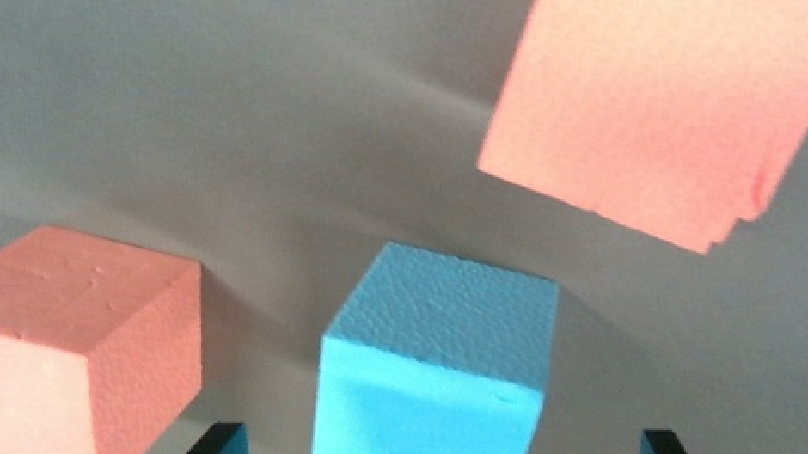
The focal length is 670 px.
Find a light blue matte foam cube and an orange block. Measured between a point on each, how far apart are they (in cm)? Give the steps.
Light blue matte foam cube: pixel (437, 346), depth ≈ 18.0 cm
Orange block: pixel (66, 341), depth ≈ 19.4 cm
Offset across the image ≈ 11.0 cm
Depth offset = 19.4 - 18.0 = 1.4 cm
Total distance = √(offset across the image² + depth offset²) = √(11.0² + 1.4²) = 11.1 cm
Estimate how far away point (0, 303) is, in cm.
20.3
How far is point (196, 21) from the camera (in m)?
0.206
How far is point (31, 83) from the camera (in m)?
0.224
